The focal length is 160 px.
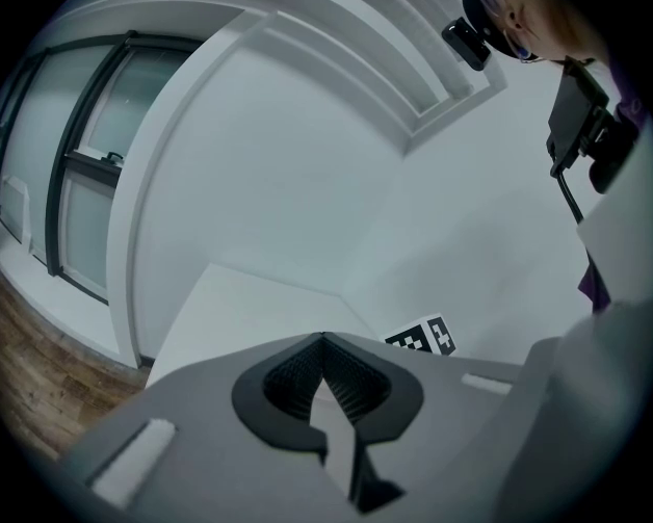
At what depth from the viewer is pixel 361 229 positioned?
29.72 inches

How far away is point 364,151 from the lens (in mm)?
620

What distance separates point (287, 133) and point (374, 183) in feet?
1.481

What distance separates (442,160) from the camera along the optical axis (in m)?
0.528

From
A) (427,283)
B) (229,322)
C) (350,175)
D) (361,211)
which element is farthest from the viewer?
(361,211)

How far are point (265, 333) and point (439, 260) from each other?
1.888ft

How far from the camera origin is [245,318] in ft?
1.186

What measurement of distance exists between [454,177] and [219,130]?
88.0 centimetres

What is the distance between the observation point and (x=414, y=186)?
2.065 feet

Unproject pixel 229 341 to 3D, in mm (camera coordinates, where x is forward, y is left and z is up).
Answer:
(274, 201, -167)

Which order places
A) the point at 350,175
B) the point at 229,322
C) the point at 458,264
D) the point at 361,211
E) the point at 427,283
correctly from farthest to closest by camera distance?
the point at 361,211
the point at 350,175
the point at 427,283
the point at 458,264
the point at 229,322

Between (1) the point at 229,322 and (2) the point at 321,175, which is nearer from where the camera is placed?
(1) the point at 229,322

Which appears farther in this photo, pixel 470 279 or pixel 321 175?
pixel 321 175

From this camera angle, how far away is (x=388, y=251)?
0.661m

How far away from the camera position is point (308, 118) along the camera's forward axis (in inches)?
18.76

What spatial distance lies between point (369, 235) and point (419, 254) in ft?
0.970

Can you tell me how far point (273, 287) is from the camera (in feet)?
1.934

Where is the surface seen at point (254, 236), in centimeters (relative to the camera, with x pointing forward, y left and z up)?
(55.3, 27.1, 9.4)

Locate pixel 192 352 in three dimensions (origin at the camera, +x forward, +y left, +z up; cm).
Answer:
(20.4, 23.6, -16.3)

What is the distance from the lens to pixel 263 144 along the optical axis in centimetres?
45.4

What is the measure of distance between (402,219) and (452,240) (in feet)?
0.804

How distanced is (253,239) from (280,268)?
0.537ft

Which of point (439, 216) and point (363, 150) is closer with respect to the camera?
point (439, 216)
